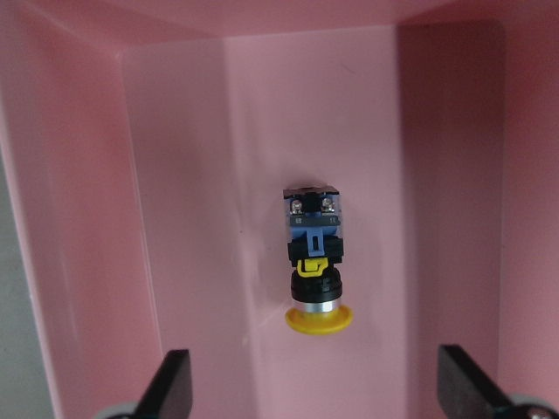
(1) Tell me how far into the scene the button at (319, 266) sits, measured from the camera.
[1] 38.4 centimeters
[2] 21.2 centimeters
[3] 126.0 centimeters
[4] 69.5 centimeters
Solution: 2
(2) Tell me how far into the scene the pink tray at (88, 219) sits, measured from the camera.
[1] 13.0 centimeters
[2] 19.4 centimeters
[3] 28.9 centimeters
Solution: 2
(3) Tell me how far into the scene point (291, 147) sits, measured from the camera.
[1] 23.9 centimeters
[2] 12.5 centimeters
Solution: 1
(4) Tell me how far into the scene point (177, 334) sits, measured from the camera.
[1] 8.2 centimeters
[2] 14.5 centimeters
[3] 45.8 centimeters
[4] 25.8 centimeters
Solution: 4
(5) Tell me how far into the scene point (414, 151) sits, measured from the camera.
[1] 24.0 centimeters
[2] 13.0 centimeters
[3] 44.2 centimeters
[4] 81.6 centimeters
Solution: 1
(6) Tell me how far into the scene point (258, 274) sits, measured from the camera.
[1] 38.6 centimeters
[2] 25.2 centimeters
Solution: 2
